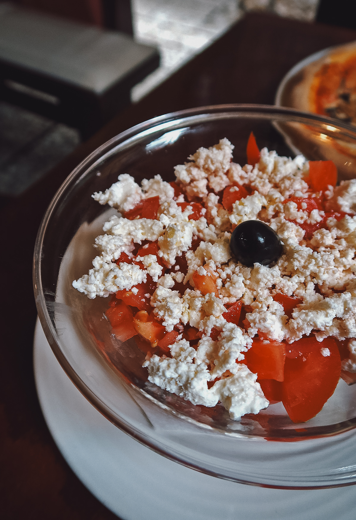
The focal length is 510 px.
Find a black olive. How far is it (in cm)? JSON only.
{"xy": [255, 243], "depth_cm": 22.1}
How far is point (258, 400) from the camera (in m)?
0.195
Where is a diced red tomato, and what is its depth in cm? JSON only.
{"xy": [310, 377], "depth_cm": 20.5}
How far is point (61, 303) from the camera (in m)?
0.220
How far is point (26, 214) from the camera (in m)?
0.299
